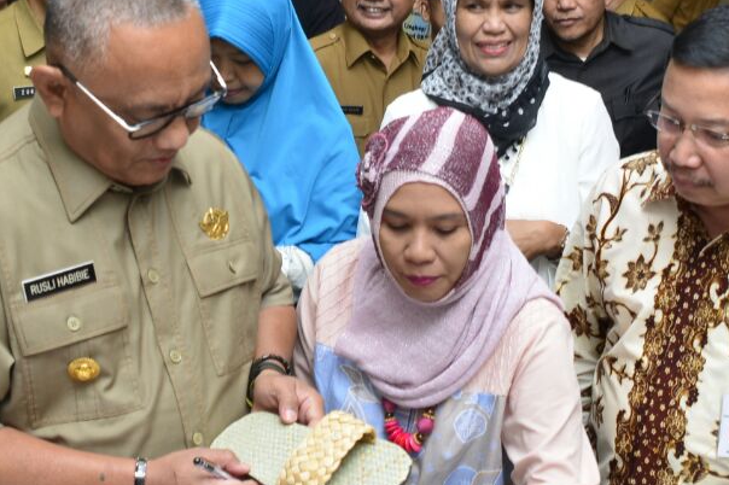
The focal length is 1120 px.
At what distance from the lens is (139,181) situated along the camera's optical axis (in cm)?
153

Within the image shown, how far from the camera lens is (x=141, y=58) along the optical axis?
1410 millimetres

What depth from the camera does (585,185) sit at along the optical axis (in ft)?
8.09

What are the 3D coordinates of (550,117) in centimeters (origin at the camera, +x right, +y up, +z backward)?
(41, 28, -249)

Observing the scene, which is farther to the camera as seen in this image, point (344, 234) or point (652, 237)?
point (344, 234)

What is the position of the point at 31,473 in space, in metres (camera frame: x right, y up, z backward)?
(-0.43, -0.30, -1.44)

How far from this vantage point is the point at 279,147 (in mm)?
2369

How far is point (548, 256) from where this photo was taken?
2.35 m

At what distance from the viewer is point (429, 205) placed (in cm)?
156

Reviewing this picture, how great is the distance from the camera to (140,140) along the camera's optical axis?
1.46 metres

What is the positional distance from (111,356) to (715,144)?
0.92 m

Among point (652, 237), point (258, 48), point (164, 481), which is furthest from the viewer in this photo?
point (258, 48)

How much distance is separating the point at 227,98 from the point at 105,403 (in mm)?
1025

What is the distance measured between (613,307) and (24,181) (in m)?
0.96

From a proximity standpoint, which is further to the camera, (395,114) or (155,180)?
(395,114)

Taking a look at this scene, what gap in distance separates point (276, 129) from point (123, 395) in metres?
0.96

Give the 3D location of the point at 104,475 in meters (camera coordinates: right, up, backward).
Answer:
(-0.34, -0.30, -1.45)

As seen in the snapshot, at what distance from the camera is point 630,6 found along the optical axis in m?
4.76

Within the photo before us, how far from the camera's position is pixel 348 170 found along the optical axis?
2.39 meters

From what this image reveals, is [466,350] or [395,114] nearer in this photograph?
[466,350]

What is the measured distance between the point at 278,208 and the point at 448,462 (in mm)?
872

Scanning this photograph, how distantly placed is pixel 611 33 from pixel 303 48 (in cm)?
152

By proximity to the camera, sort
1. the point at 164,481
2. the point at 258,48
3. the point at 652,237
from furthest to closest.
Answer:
the point at 258,48, the point at 652,237, the point at 164,481
